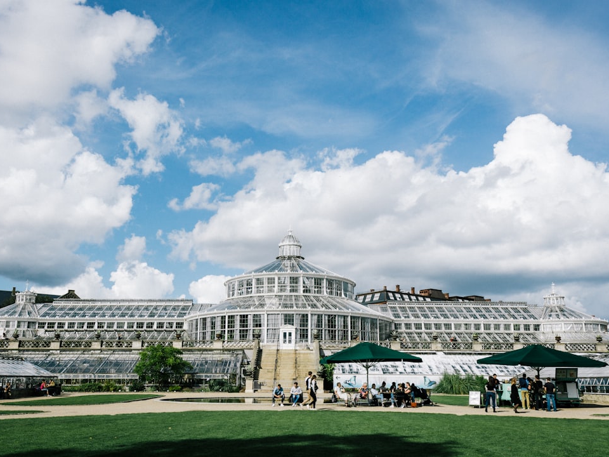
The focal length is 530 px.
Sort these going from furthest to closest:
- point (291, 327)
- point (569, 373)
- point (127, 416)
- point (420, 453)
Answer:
point (291, 327), point (569, 373), point (127, 416), point (420, 453)

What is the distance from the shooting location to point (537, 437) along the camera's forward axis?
14.0 meters

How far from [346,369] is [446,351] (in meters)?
11.9

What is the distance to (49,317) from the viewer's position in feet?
215

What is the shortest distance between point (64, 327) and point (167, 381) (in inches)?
1220

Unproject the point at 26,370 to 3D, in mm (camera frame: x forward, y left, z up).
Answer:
(35935, 18814, -9671)

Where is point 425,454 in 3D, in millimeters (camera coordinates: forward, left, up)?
(10947, -2462, -4617)

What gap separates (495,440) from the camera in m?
13.3

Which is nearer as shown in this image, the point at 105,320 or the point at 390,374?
the point at 390,374

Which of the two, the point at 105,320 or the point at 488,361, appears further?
the point at 105,320

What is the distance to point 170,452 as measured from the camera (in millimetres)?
11054

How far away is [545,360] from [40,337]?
175ft

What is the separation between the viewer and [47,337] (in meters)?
58.3

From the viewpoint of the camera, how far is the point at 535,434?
14.5 meters

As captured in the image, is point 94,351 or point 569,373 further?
point 94,351

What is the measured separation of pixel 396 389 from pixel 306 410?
19.0 ft

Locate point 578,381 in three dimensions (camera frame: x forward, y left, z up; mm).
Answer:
(32715, -16595, -9270)

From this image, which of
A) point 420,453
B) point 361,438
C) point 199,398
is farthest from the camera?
point 199,398

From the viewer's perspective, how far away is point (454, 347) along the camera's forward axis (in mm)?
47191

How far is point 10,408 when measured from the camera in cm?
2367

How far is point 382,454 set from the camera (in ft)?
35.9

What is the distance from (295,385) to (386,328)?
3722cm

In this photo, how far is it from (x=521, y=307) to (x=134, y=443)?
66.8 metres
